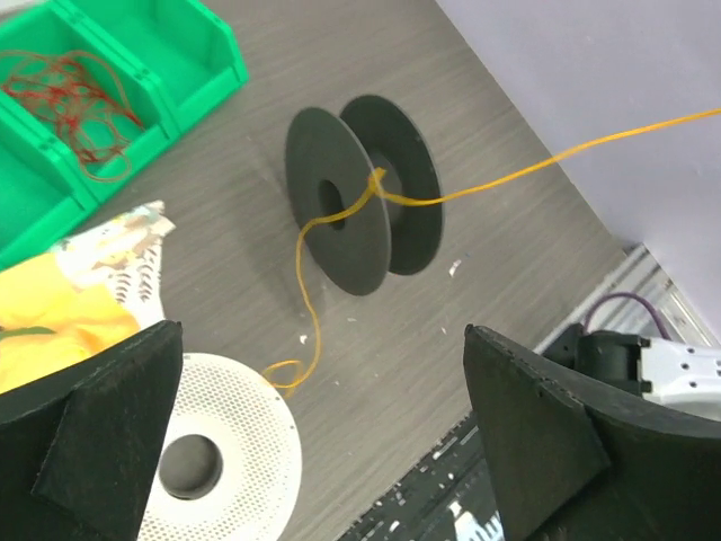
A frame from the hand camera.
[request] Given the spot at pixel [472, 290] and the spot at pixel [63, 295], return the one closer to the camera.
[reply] the spot at pixel [63, 295]
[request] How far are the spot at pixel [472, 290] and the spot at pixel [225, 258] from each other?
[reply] about 12.9 inches
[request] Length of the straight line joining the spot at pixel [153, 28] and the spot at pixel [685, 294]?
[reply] about 34.4 inches
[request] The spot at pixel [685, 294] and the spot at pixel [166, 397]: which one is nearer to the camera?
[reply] the spot at pixel [166, 397]
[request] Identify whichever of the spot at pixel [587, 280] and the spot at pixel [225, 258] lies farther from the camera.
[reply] the spot at pixel [587, 280]
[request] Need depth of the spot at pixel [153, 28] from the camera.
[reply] about 23.6 inches
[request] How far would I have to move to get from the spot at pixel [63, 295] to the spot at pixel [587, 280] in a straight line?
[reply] about 27.2 inches
